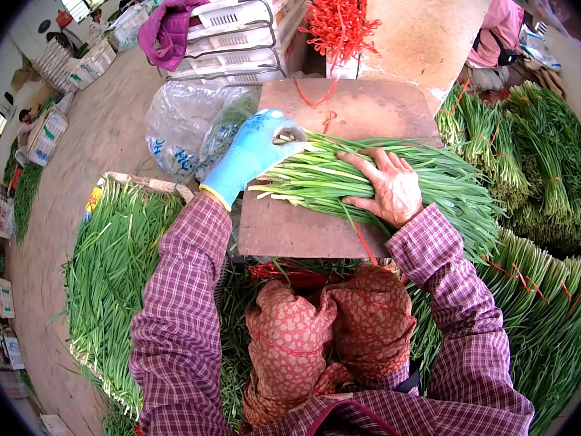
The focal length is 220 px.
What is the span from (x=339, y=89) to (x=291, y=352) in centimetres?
55.4

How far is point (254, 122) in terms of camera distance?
27.1 centimetres

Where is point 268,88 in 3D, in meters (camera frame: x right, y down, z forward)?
(-0.057, -0.323, 0.488)

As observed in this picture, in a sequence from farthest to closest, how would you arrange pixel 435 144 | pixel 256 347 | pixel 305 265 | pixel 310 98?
1. pixel 305 265
2. pixel 310 98
3. pixel 435 144
4. pixel 256 347

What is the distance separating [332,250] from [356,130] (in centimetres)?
25.4

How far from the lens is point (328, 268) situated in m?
0.688

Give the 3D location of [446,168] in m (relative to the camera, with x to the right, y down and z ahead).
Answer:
(0.302, -0.095, 0.348)

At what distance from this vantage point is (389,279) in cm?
40.9

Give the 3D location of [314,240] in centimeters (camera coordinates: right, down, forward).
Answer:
(4.0, 3.8, 37.7)

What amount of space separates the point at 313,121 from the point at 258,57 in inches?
12.90

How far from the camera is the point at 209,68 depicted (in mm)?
576

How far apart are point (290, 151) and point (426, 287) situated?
30.7 cm

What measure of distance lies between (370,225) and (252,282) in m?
0.459

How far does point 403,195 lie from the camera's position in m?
0.295

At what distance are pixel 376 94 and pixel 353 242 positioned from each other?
36.3 centimetres

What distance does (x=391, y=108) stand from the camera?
43.2cm

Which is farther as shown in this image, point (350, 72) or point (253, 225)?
point (350, 72)

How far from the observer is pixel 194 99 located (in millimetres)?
639

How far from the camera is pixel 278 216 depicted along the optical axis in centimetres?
39.4

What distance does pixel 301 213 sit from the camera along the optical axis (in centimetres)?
39.2

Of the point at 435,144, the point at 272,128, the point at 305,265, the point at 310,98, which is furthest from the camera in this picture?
the point at 305,265

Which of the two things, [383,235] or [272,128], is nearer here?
[272,128]
